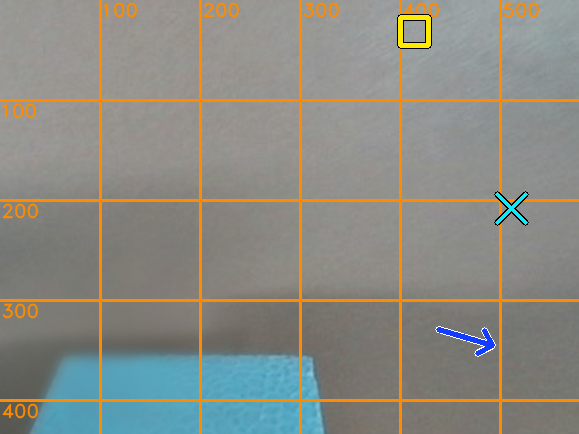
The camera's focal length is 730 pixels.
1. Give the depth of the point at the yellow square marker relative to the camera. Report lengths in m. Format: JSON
{"result_m": 0.223}
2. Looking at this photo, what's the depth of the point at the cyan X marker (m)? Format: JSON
{"result_m": 0.230}
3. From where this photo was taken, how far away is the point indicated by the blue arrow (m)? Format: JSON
{"result_m": 0.235}
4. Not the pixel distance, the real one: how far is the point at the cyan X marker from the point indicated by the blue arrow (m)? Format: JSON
{"result_m": 0.044}
